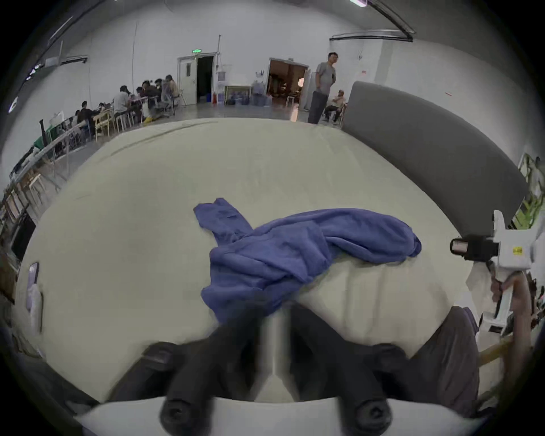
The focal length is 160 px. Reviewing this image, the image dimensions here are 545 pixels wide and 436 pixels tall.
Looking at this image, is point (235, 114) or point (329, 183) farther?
point (235, 114)

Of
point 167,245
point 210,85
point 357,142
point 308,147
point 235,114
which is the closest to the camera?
point 167,245

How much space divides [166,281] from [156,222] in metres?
0.148

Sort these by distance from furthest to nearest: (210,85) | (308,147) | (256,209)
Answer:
(210,85) → (308,147) → (256,209)

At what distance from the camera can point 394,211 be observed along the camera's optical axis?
449 mm

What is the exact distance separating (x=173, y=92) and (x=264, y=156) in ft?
17.666

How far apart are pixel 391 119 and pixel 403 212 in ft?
2.497

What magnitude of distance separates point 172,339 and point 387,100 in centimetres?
145.7

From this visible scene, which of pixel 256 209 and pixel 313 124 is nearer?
pixel 256 209

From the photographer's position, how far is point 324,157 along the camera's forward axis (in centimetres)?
65.2

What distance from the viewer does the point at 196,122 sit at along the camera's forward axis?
2.904ft

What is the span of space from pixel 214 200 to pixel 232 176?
0.116 m

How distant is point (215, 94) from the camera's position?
468.4 centimetres

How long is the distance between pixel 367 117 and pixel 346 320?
1332 mm

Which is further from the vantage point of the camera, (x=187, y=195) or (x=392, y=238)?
(x=187, y=195)

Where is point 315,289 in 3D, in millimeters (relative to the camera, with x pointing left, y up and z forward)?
(-72, -120, 249)

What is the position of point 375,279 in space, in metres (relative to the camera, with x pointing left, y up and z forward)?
(-0.206, -0.123, 0.268)

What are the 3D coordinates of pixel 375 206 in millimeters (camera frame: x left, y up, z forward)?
(-328, 39, 449)

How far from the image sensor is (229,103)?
4.789 meters

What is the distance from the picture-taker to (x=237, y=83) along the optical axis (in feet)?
15.065

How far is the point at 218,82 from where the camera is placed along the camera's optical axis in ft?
14.195

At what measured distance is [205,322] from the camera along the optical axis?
0.625 ft

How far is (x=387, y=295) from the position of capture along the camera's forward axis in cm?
24.3
